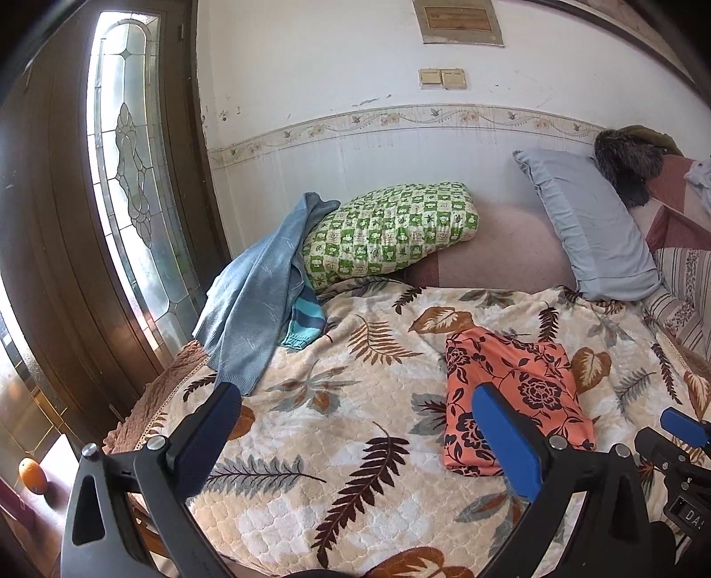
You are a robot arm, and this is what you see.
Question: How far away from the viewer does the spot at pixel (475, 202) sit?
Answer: approximately 91.0 centimeters

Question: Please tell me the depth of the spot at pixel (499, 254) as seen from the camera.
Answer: approximately 70.3 centimeters

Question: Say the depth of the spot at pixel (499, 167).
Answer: approximately 82.5 centimeters

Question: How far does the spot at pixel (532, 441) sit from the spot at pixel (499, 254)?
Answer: approximately 76.0 centimeters

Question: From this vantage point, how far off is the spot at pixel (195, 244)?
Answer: approximately 102.6 centimeters

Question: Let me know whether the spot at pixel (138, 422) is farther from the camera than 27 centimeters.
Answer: yes

